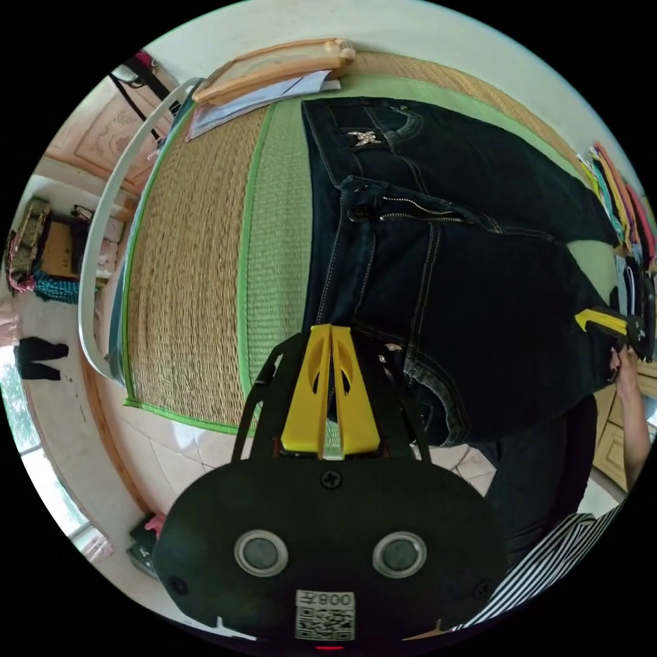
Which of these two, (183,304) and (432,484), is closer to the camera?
(432,484)

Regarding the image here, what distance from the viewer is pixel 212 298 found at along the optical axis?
22.1 centimetres

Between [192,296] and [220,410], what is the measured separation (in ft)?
0.525

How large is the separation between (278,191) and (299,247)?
3.61 inches

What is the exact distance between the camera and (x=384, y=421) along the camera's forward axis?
0.068 metres

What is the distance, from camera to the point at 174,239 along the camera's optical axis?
222 millimetres

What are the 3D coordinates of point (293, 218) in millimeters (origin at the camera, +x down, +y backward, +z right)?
(-141, -208, -47)

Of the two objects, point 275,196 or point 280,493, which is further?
point 275,196

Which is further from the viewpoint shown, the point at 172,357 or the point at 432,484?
the point at 172,357

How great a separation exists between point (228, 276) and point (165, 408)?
23.9 centimetres

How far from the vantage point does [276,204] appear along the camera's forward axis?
20.7 cm

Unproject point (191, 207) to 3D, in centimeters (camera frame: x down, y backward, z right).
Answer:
(-20.2, -21.8, -22.3)

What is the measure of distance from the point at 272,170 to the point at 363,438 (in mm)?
318

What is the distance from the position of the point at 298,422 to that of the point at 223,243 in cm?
25.3

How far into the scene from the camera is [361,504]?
40 millimetres

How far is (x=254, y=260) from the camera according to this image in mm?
213

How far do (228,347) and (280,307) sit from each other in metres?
0.086

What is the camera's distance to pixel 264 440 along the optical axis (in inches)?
2.39

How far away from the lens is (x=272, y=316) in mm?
213

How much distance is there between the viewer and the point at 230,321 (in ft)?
0.724

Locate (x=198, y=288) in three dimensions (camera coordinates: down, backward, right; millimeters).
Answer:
(-63, -221, -182)
